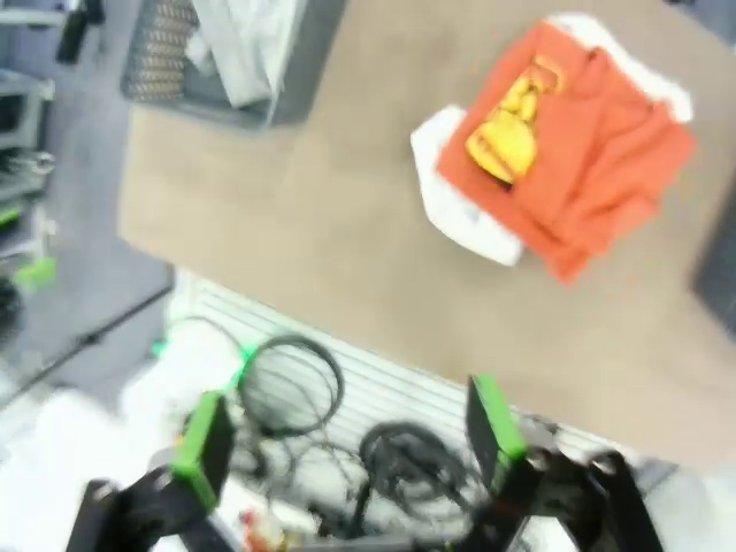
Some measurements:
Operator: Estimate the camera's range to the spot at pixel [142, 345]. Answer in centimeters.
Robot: Around 195.6 centimeters.
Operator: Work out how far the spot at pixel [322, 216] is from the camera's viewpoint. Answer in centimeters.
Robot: Around 53.5 centimeters.
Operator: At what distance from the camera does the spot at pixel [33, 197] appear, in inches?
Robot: Around 70.4 inches.
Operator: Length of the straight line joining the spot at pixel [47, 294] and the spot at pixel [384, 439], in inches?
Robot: Around 93.7 inches.
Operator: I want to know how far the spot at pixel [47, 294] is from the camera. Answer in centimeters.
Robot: Around 204.6 centimeters.
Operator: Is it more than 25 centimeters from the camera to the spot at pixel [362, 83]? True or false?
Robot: True.
